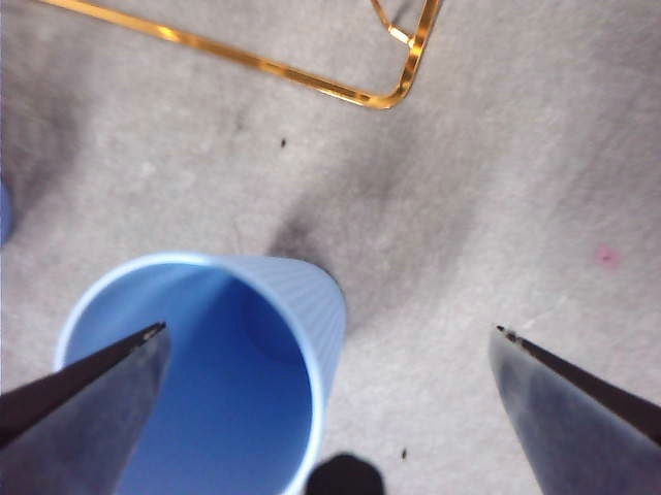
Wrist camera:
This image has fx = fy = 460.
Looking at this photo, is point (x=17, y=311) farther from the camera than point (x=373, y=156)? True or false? true
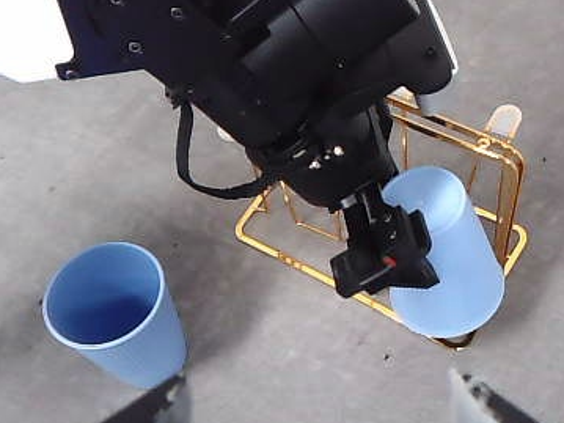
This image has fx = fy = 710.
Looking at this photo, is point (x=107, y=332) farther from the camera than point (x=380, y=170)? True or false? true
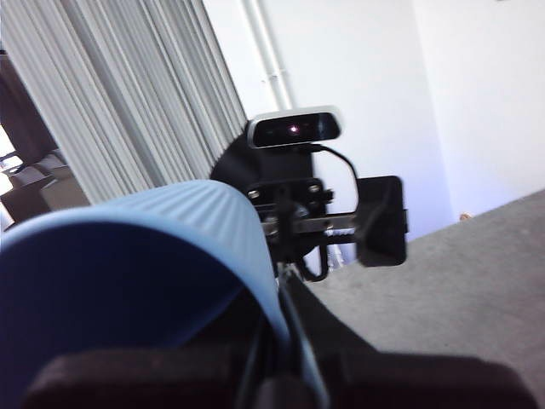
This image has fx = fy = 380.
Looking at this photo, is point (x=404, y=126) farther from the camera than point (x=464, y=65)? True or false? true
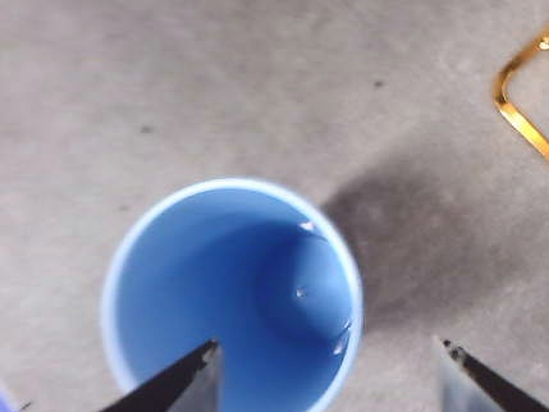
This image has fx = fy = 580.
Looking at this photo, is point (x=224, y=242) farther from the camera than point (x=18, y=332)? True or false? false
